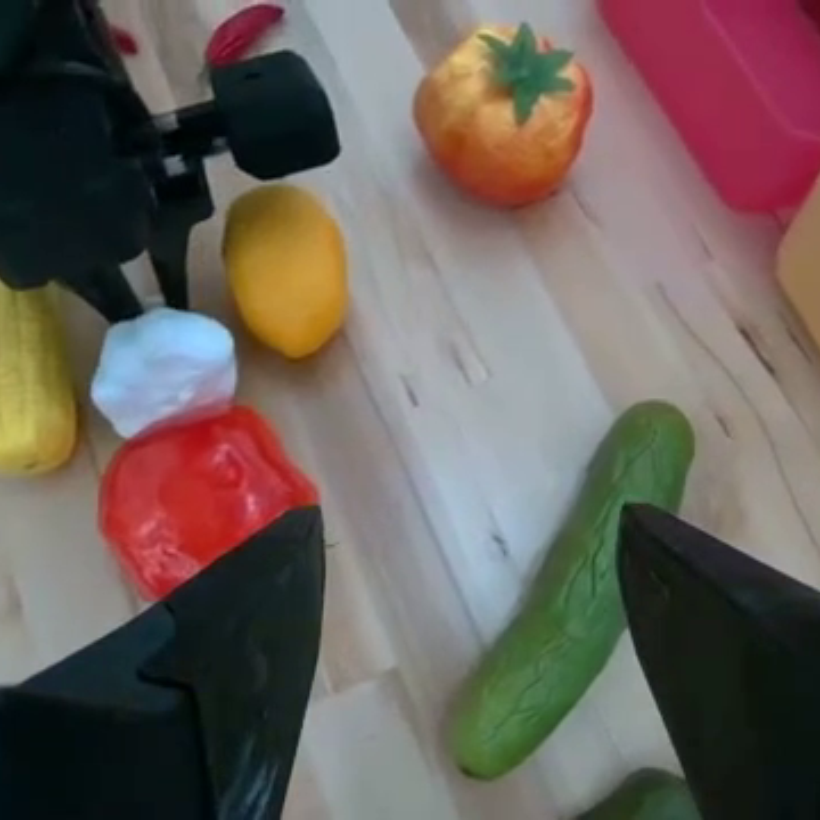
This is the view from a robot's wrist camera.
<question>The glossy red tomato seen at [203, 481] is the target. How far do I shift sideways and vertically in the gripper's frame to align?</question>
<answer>3.1 in to the left / 2.1 in down.</answer>
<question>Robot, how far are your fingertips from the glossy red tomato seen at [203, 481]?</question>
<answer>Approx. 6.4 in.</answer>
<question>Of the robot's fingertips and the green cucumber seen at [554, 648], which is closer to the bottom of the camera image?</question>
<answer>The green cucumber seen at [554, 648].</answer>
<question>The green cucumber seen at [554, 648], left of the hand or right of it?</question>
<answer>Right.</answer>
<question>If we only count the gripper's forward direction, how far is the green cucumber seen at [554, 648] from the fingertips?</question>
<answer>Approx. 4.6 in.</answer>
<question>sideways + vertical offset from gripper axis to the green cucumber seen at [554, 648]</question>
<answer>1.6 in to the right / 4.4 in down.</answer>
